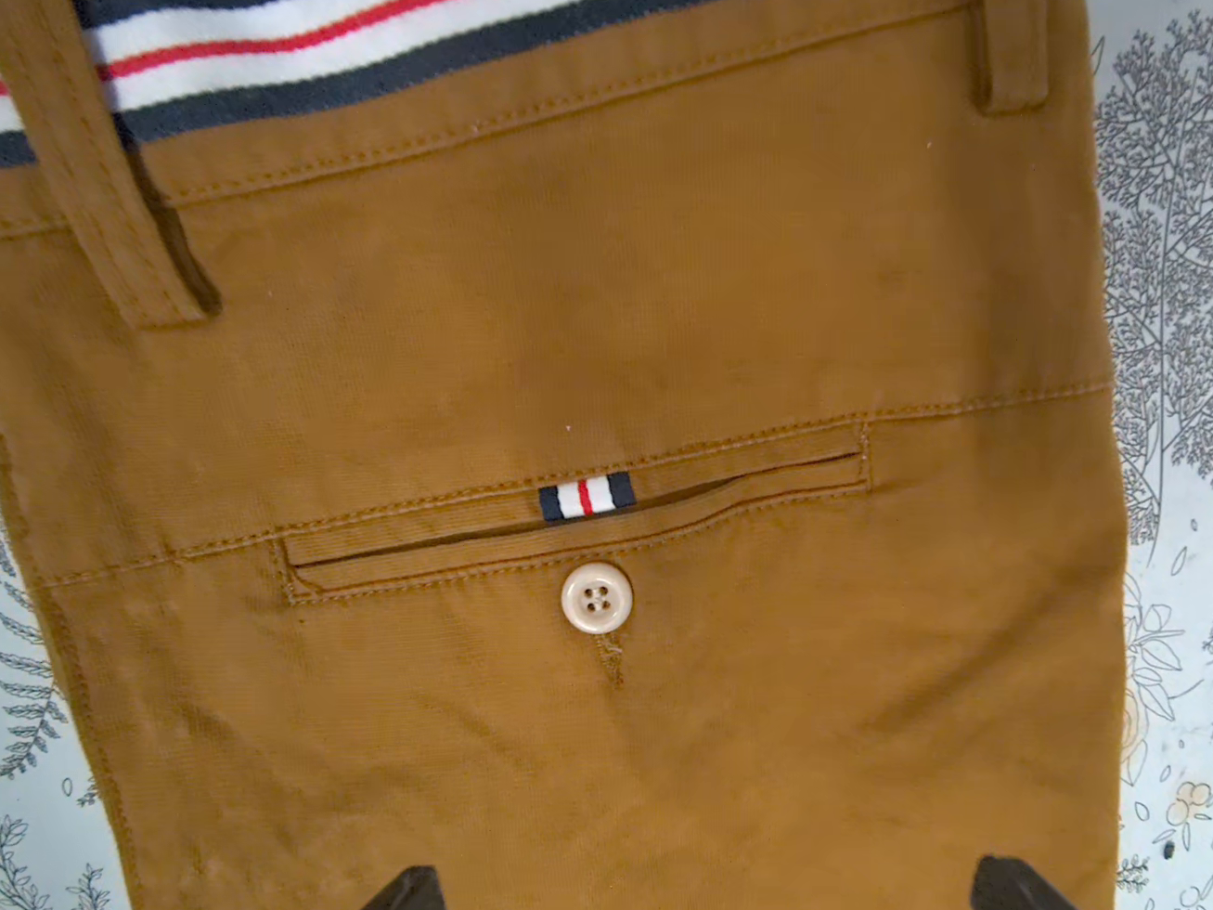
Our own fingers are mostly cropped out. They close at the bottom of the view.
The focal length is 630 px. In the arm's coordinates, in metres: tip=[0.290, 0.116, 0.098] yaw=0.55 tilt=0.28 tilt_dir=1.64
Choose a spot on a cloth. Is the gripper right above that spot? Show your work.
Cloth: at (689, 249)
Spot straight below the gripper: (664, 680)
Offset right in the picture: about 0.006 m
Offset up in the picture: about 0.095 m
Picture right, in the arm's axes = (cos(yaw), sin(yaw)) = (cos(0.55), sin(0.55)) = (0.853, 0.523)
Picture up, in the arm's axes = (-sin(yaw), cos(yaw)) = (-0.523, 0.853)
Move = offset right * picture right + offset up * picture up = 0.006 * (0.853, 0.523) + 0.095 * (-0.523, 0.853) = (-0.045, 0.084) m
Target = tip + move = (0.290, 0.116) + (-0.045, 0.084) = (0.245, 0.200) m
Length of the move = sqrt((-0.045)^2 + 0.084^2) = 0.095 m
Lined up (within 0.02 m)? 0.095 >= 0.02, so no
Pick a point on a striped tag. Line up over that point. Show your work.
Striped tag: at (602, 493)
Spot straight below the gripper: (664, 680)
Offset right in the picture: about -0.014 m
Offset up in the picture: about 0.045 m
Picture right, in the arm's axes = (cos(yaw), sin(yaw)) = (cos(0.55), sin(0.55)) = (0.853, 0.523)
Picture up, in the arm's axes = (-sin(yaw), cos(yaw)) = (-0.523, 0.853)
Move = offset right * picture right + offset up * picture up = -0.014 * (0.853, 0.523) + 0.045 * (-0.523, 0.853) = (-0.035, 0.031) m
Target = tip + move = (0.290, 0.116) + (-0.035, 0.031) = (0.255, 0.147) m
Length of the move = sqrt((-0.035)^2 + 0.031^2) = 0.047 m
Lined up already (within 0.02 m)? 0.047 >= 0.02, so no
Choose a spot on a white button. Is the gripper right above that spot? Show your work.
White button: at (596, 590)
Spot straight below the gripper: (664, 680)
Offset right in the picture: about -0.017 m
Offset up in the picture: about 0.023 m
Picture right, in the arm's axes = (cos(yaw), sin(yaw)) = (cos(0.55), sin(0.55)) = (0.853, 0.523)
Picture up, in the arm's axes = (-sin(yaw), cos(yaw)) = (-0.523, 0.853)
Move = offset right * picture right + offset up * picture up = -0.017 * (0.853, 0.523) + 0.023 * (-0.523, 0.853) = (-0.027, 0.011) m
Target = tip + move = (0.290, 0.116) + (-0.027, 0.011) = (0.263, 0.127) m
Length of the move = sqrt((-0.027)^2 + 0.011^2) = 0.029 m
Lined up (within 0.02 m)? 0.029 >= 0.02, so no
